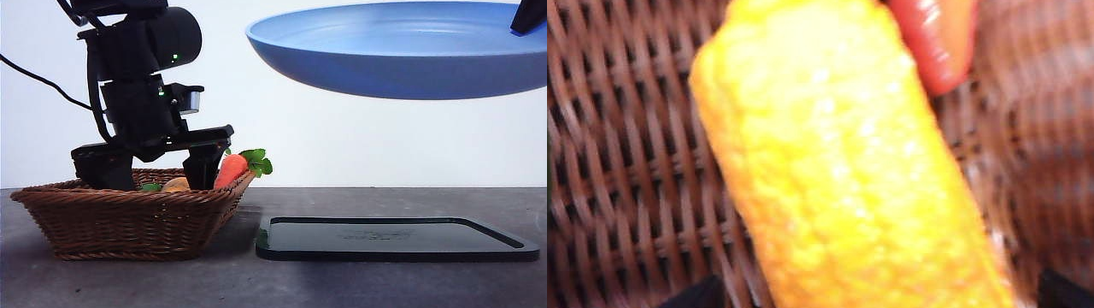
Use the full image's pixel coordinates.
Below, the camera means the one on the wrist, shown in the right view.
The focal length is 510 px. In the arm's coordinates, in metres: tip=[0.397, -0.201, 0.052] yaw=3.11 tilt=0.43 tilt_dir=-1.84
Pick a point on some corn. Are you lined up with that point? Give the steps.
Corn: pixel (862, 232)
Spot straight below the gripper: (886, 286)
Error right in the image ≈ -0.008 m
Error up in the image ≈ 0.016 m
Image right, in the arm's axes = (cos(yaw), sin(yaw)) = (cos(3.11), sin(3.11)) = (-1.000, 0.032)
Image up, in the arm's axes = (-sin(yaw), cos(yaw)) = (-0.032, -1.000)
Move = error right × image right + error up × image up = -0.008 × (-1.000, 0.032) + 0.016 × (-0.032, -1.000) = (0.007, -0.016) m
Target = tip + move = (0.397, -0.201) + (0.007, -0.016) = (0.404, -0.217) m
Length of the move = √(0.007² + (-0.016)²) = 0.017 m
Lined up (within 0.02 m)? 0.017 < 0.02, so yes
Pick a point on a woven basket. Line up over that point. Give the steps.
Woven basket: pixel (1075, 120)
Spot straight below the gripper: (886, 286)
Error right in the image ≈ 0.042 m
Error up in the image ≈ 0.038 m
Image right, in the arm's axes = (cos(yaw), sin(yaw)) = (cos(3.11), sin(3.11)) = (-1.000, 0.032)
Image up, in the arm's axes = (-sin(yaw), cos(yaw)) = (-0.032, -1.000)
Move = error right × image right + error up × image up = 0.042 × (-1.000, 0.032) + 0.038 × (-0.032, -1.000) = (-0.043, -0.037) m
Target = tip + move = (0.397, -0.201) + (-0.043, -0.037) = (0.354, -0.238) m
Length of the move = √((-0.043)² + (-0.037)²) = 0.057 m
Lined up before moving (within 0.02 m)? 0.057 ≥ 0.02, so no
